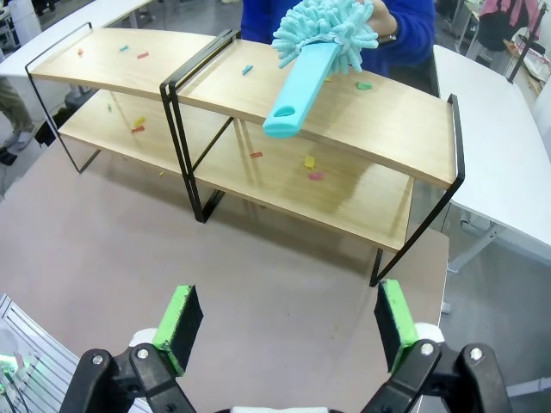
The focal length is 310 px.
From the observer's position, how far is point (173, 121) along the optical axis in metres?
0.443

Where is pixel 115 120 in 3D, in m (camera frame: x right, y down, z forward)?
(-0.371, -0.213, 0.638)

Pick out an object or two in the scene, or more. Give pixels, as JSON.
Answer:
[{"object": "teal duster", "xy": [323, 39]}]

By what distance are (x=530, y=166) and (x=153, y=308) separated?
1.326m

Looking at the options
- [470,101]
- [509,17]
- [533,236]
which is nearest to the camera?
[533,236]

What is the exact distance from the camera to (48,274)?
0.587 m

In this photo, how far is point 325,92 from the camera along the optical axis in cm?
42.4

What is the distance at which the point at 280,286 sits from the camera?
24.30 inches

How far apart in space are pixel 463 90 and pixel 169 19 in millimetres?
3439

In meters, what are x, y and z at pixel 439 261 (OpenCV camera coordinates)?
(0.385, 0.116, 0.657)

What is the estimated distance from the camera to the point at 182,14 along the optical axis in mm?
3230

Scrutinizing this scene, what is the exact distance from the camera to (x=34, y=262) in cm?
59.6

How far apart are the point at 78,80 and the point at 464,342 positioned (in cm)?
186.7

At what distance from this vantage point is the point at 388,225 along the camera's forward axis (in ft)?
1.686

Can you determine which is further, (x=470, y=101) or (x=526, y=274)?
(x=526, y=274)

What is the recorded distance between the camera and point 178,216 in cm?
69.4

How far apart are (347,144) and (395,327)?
0.975ft

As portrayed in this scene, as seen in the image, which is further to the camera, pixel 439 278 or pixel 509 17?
pixel 509 17
